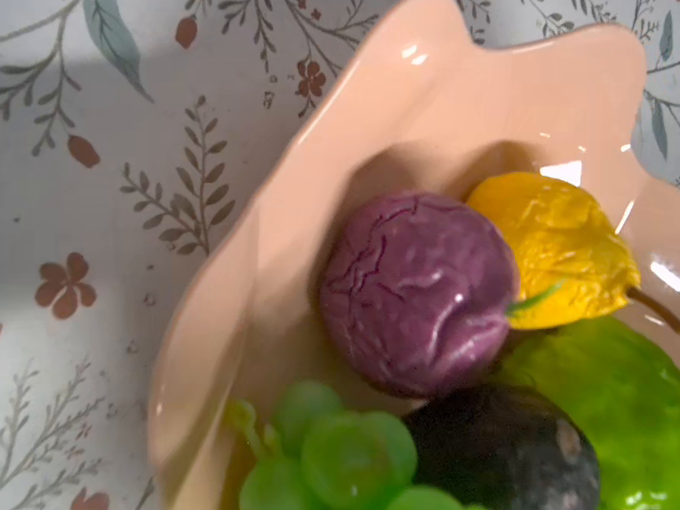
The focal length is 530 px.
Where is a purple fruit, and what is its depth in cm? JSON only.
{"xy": [419, 277], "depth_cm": 14.2}
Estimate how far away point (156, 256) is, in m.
0.164
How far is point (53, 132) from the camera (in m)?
0.150
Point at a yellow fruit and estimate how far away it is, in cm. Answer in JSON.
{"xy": [545, 214], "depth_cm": 17.1}
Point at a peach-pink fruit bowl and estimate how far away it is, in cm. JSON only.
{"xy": [439, 112], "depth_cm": 17.1}
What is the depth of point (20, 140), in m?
0.146
